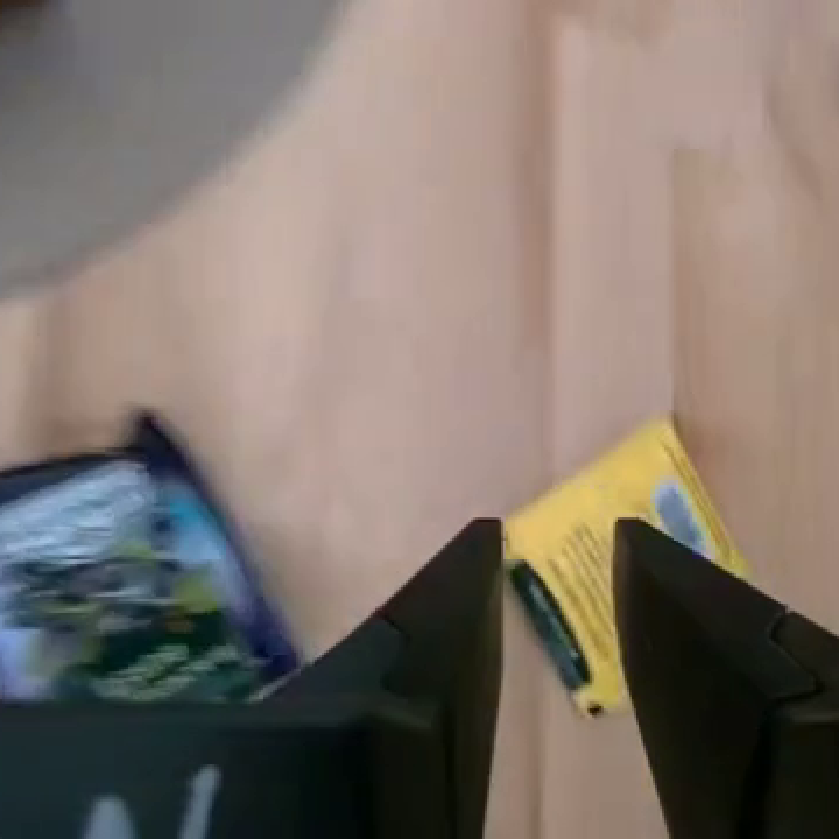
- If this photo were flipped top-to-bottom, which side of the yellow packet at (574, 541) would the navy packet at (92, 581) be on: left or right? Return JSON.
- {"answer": "left"}
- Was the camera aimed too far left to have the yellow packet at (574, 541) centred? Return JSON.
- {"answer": "yes"}
